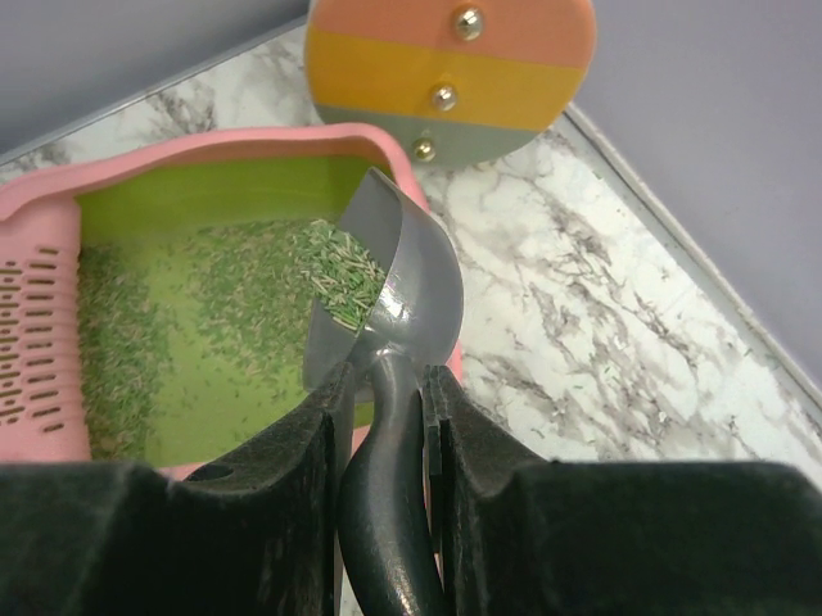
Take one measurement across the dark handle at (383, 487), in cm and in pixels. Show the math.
Physical size ≈ 1.7 cm
Endpoints: (339, 493), (422, 483)
Size in pixels = sqrt((422 - 339)^2 + (493 - 483)^2) = 84 px
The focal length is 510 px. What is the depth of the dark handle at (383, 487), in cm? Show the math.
Depth = focal length * physical size / size in pixels = 510 * 1.7 / 84 = 10.3 cm
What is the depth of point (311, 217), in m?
0.509
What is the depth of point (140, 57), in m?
0.525
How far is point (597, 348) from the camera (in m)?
0.528
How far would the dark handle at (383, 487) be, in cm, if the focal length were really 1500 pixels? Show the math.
Depth = focal length * physical size / size in pixels = 1500 * 1.7 / 84 = 30.4 cm
